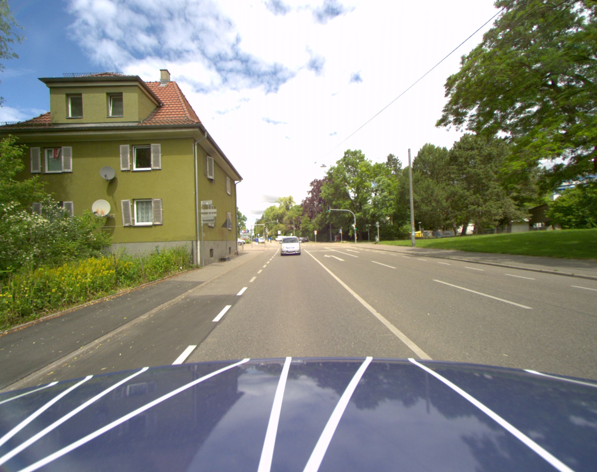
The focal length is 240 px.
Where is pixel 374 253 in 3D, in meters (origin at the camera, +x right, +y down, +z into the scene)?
(6.34, 1.52, 20.29)

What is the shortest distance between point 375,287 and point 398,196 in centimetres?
3885

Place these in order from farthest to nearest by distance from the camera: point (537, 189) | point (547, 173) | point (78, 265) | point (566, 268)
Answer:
point (537, 189) > point (547, 173) > point (566, 268) > point (78, 265)

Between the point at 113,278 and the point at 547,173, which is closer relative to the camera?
the point at 113,278

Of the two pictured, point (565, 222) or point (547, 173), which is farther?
point (565, 222)

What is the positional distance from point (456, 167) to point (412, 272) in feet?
112

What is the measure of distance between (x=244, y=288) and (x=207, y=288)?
131cm

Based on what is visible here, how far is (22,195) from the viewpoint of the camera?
205 inches

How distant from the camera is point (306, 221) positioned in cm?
6236

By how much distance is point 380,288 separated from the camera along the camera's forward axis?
732 cm

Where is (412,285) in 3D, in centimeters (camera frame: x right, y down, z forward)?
(358, 158, 768)

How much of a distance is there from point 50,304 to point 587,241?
2662 centimetres

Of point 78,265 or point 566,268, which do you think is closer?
point 78,265

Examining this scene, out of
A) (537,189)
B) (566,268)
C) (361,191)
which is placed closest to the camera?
(566,268)

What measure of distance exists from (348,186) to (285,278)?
46028 millimetres

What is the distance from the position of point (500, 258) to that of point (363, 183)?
120 feet

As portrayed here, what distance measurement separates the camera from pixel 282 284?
8.29m

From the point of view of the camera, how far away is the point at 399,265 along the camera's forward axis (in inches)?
497

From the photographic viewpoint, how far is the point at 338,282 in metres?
8.37

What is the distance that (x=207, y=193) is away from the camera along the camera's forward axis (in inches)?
532

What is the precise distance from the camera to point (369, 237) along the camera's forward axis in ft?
159

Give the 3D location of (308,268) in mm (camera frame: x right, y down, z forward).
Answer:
(458, 1662, 12236)

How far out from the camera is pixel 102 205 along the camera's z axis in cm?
1103
